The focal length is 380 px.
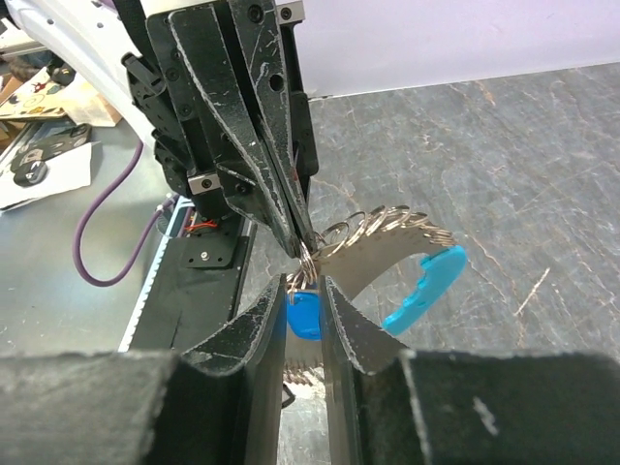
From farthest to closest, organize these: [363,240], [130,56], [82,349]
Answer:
[82,349] > [130,56] > [363,240]

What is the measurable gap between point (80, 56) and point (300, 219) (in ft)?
1.193

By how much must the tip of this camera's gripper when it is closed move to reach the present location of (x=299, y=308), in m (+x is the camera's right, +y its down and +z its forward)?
(-0.002, 0.012, 0.016)

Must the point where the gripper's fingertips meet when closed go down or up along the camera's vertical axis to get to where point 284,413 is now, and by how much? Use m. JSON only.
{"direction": "down", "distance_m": 0.148}

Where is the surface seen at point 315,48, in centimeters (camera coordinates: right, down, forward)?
(1.2, -32.0, 65.4)

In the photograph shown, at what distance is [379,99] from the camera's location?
61.2cm

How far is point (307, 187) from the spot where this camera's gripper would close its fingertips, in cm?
9.1

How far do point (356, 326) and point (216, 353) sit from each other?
0.035 meters

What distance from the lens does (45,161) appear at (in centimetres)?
68.8

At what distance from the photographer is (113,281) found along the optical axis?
0.491 meters

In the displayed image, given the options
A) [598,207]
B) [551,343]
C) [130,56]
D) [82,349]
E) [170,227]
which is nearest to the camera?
[130,56]

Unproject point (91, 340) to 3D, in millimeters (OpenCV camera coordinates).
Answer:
(-260, 128, 450)

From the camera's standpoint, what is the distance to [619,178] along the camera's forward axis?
16.83 inches

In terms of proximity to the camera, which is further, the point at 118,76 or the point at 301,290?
the point at 118,76

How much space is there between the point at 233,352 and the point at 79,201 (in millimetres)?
652

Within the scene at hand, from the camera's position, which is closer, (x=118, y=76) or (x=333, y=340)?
(x=333, y=340)

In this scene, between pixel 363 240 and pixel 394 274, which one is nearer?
pixel 363 240

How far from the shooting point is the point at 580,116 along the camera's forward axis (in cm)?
49.6

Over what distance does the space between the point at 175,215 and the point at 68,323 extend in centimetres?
19.3

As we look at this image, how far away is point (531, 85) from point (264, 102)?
0.538 meters

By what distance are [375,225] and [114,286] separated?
43.9cm

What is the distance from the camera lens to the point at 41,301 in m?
0.504

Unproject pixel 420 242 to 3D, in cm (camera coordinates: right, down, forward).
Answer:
(5.3, 0.4, 17.8)

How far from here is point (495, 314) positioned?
366 millimetres

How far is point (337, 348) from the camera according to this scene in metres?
0.084

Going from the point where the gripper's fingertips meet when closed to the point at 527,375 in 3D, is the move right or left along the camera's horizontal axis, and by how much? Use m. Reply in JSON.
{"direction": "right", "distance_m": 0.021}

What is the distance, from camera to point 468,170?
1.581 feet
